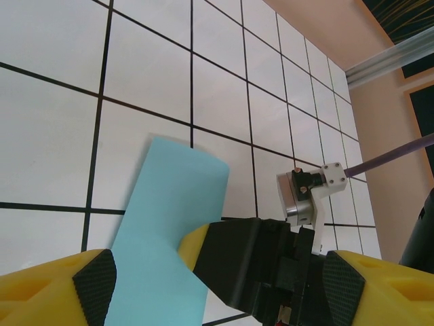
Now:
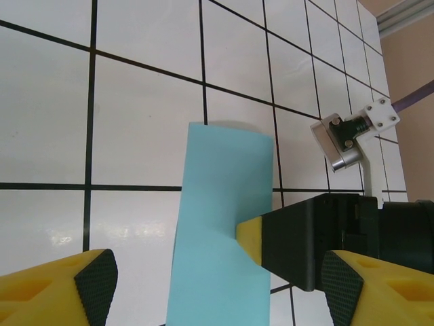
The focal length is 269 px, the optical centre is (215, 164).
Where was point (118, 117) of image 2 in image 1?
[117, 151]
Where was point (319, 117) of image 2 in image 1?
[292, 157]
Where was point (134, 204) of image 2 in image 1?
[126, 226]
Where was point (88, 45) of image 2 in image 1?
[97, 92]
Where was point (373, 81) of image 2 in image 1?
[342, 126]
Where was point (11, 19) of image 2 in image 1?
[39, 71]
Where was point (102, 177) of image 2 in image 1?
[99, 202]
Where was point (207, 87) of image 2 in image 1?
[194, 129]
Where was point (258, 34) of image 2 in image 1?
[240, 84]
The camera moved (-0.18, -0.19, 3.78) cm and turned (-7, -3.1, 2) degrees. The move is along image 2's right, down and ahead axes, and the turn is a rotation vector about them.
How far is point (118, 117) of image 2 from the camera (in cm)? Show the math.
Same point in image 1: (117, 151)
Lens distortion: small
Without the rotation = (117, 151) rotated by (7, 3.1, -2) degrees = (131, 121)
Shift in x = 131 - 118 = 13 px
Pixels from centre = 131 - 215 = -84 px
Depth = (focal length * move right - pixels from centre * move ahead) / shift = (269 * (-0.18) - (-84) * 3.78) / 13 = (-48.42 - (-317.52)) / 13 = 269.1 / 13 = 20.7 cm
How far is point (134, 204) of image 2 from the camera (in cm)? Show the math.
Same point in image 1: (126, 226)
Lens distortion: small
Without the rotation = (126, 226) rotated by (7, 3.1, -2) degrees = (145, 194)
Shift in x = 145 - 134 = 11 px
Pixels from centre = 145 - 215 = -70 px
Depth = (focal length * move right - pixels from centre * move ahead) / shift = (269 * (-0.18) - (-70) * 3.78) / 11 = (-48.42 - (-264.6)) / 11 = 216.18 / 11 = 19.7 cm
